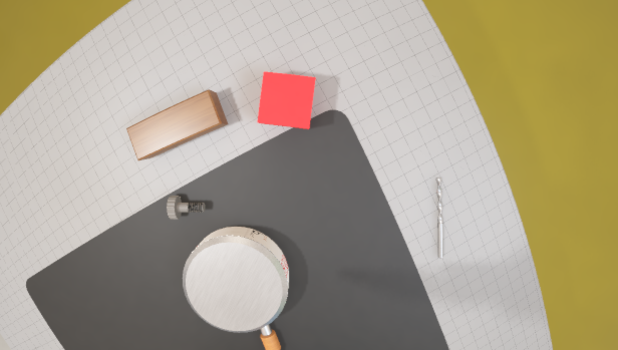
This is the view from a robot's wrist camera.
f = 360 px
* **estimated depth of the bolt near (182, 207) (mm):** 273
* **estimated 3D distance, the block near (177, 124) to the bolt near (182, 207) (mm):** 67
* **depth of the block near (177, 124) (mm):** 253
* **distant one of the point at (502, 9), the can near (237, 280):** point at (502, 9)
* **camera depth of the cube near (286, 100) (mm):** 243
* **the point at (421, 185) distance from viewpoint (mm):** 290
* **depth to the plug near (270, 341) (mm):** 289
